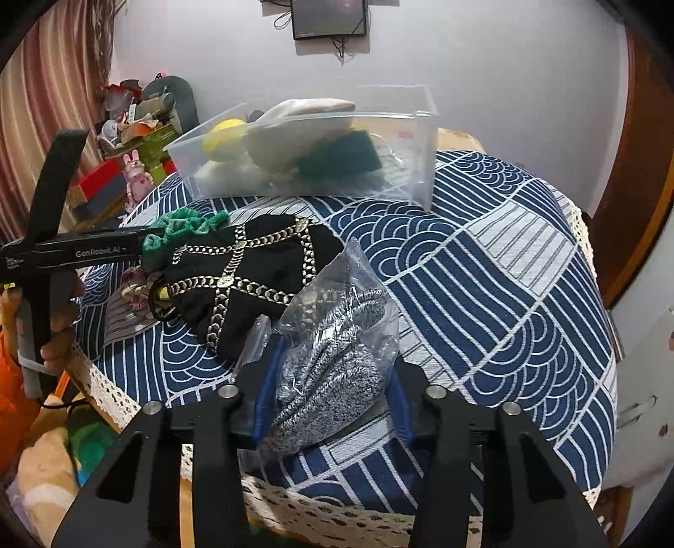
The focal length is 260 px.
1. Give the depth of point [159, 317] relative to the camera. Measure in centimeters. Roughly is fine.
approx. 16cm
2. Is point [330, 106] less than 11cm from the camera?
no
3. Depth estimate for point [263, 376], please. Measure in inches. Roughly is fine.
approx. 3in
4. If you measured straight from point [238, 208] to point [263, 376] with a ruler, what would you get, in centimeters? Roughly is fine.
approx. 18cm
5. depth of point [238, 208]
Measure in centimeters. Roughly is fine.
approx. 23cm
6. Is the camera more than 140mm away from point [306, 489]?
no
